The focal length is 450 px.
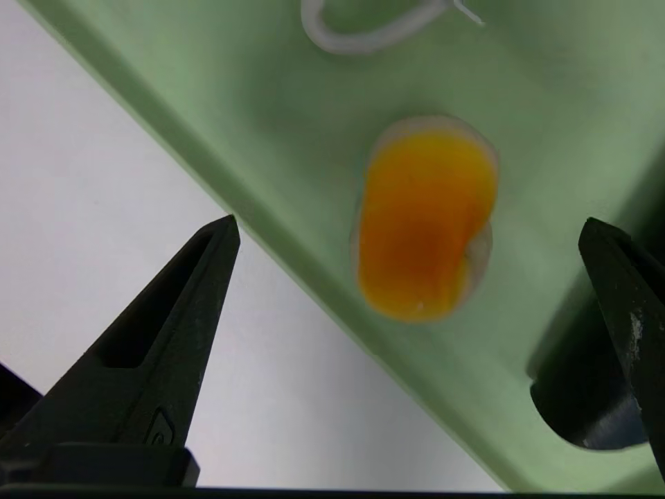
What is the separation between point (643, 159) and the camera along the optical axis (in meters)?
0.150

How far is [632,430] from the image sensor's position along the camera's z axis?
0.145 m

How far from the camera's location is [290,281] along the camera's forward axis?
0.184 m

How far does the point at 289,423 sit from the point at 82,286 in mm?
108

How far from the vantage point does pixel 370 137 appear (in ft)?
0.521

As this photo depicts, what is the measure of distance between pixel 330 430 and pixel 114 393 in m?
0.155

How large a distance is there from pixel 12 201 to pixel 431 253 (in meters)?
0.166

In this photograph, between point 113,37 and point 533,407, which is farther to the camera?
point 533,407

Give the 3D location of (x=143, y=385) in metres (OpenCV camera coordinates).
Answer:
(-0.029, 0.021, 0.071)

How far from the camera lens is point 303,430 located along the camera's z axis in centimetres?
21.0

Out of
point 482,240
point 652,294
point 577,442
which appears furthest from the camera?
point 577,442

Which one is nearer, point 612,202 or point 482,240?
point 482,240

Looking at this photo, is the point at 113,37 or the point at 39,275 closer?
the point at 113,37

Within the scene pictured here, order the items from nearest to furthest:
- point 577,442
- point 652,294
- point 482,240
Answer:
point 652,294, point 482,240, point 577,442

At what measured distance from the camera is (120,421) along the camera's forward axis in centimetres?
6.5

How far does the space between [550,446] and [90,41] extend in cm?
24.5

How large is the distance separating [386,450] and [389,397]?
31 millimetres

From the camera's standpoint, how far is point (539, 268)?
0.168 metres

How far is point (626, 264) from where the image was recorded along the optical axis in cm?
9.2

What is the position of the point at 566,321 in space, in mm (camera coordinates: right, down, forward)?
(95, 29, 174)

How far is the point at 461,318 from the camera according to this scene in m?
0.179

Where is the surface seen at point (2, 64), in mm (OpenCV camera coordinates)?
(-115, -65, 167)

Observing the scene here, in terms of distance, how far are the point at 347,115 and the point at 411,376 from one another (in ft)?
0.364
